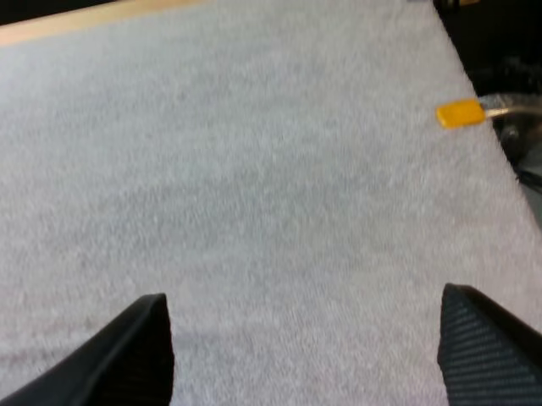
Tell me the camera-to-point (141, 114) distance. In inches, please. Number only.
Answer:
19.6
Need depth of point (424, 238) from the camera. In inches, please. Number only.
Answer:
13.5
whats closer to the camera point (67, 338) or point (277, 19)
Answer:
point (67, 338)
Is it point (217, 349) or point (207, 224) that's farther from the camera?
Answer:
point (207, 224)
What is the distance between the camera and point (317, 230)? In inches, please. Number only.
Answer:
14.3
